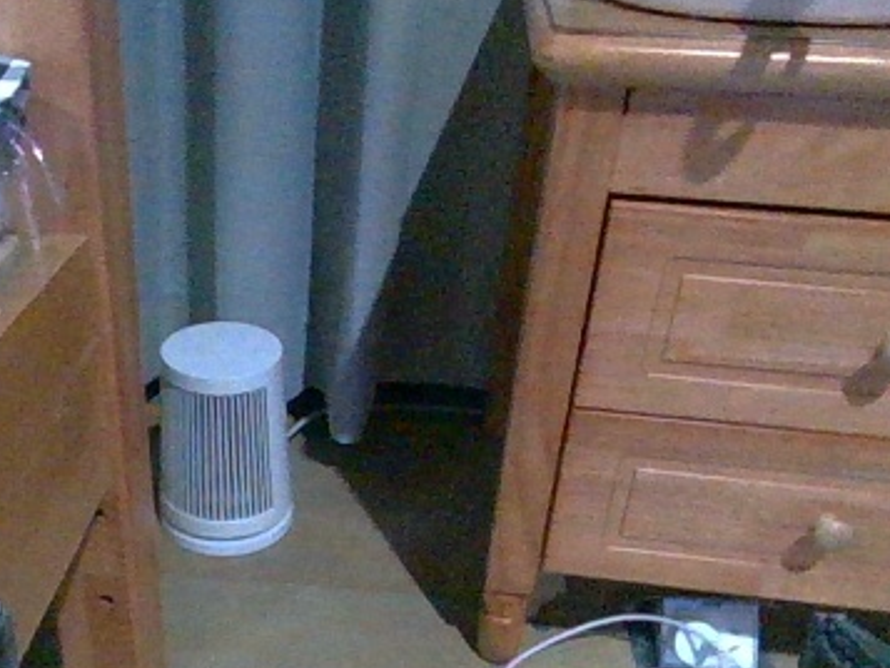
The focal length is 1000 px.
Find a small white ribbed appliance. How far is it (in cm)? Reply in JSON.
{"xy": [228, 469], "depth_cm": 90.5}
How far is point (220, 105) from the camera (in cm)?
89.0
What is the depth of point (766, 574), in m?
0.73
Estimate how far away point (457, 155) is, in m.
0.95
